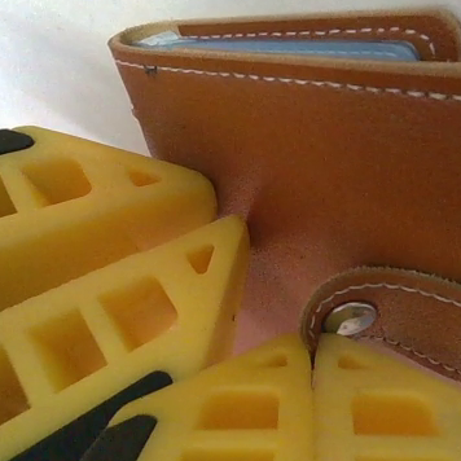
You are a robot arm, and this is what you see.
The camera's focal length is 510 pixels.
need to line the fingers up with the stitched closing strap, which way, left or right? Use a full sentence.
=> With the gripper as reference, the stitched closing strap sits to the right.
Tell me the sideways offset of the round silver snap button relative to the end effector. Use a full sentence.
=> Measured left/right from the fingertips, the round silver snap button sits 6 mm to the right.
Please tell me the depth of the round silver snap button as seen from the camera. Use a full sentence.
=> The camera is separated from the round silver snap button by 87 mm.
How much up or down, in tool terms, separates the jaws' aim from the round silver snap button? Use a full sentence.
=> On the wrist cam picture, the round silver snap button is away from where the fingers aim, vertically, by 12 mm up.
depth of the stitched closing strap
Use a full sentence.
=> The range from the camera to the stitched closing strap is 84 mm.
